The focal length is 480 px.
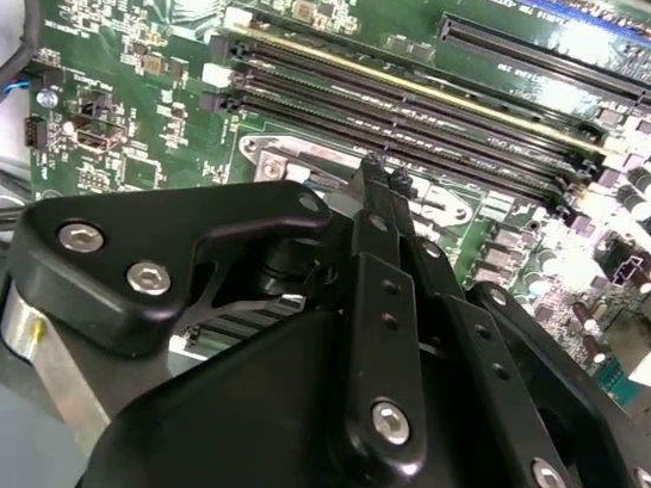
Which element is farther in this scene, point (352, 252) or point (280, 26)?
point (280, 26)

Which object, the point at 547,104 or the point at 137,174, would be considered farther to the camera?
the point at 137,174

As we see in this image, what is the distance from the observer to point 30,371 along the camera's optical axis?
79 mm

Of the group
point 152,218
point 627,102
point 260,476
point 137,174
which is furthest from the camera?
point 137,174

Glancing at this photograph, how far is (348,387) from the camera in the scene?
66mm

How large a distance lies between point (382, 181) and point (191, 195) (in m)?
0.072

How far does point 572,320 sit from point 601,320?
13mm

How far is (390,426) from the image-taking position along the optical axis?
6.3cm

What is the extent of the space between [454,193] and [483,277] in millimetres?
41

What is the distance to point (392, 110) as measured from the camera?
181 millimetres

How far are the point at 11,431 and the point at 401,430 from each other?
0.199m

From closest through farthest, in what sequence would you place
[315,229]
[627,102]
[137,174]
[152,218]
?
[152,218] < [315,229] < [627,102] < [137,174]

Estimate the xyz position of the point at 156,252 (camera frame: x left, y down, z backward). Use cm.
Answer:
(2.7, 0.1, -7.7)

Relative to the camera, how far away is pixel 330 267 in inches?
4.34

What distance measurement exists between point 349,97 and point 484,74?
0.167ft

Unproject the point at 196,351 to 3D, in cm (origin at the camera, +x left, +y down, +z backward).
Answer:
(6.9, 5.7, -25.7)

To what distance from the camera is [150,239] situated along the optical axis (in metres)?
0.079

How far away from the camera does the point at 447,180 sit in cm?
19.5

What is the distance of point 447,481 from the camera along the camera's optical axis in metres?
0.067

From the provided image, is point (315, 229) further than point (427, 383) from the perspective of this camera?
Yes

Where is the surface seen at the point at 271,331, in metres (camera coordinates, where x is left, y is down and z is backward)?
(0.009, 0.015, -0.080)

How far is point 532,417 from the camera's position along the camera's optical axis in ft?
0.246

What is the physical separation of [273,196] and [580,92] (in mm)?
132
